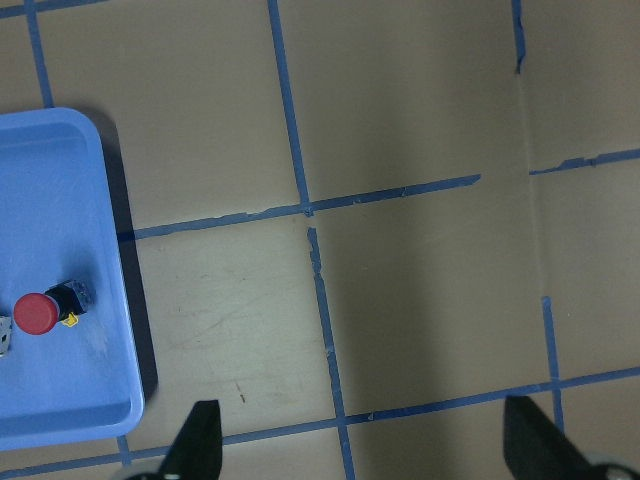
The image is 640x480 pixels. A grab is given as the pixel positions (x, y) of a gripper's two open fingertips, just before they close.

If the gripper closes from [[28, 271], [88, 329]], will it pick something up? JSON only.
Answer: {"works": true}

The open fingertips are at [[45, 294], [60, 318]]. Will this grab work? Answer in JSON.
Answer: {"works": false, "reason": "too_narrow"}

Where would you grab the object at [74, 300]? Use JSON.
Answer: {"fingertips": [[38, 278], [67, 333]]}

